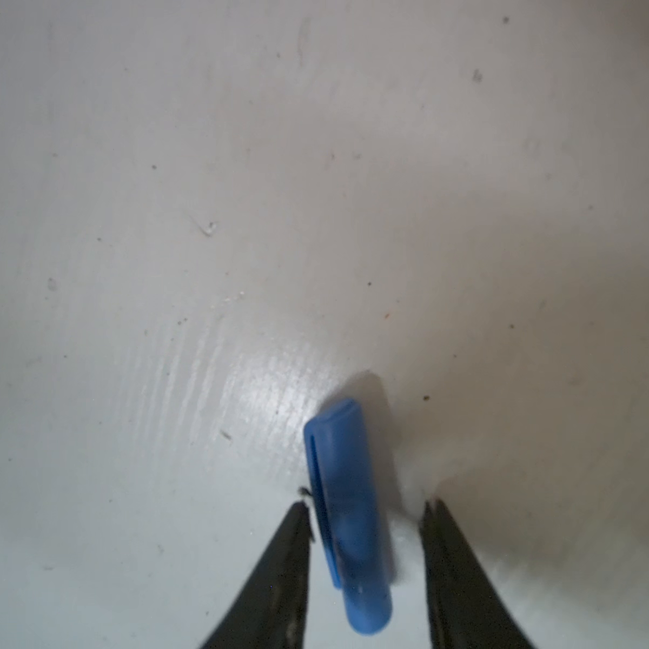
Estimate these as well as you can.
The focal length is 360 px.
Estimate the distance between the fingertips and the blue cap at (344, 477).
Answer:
0.016 metres.
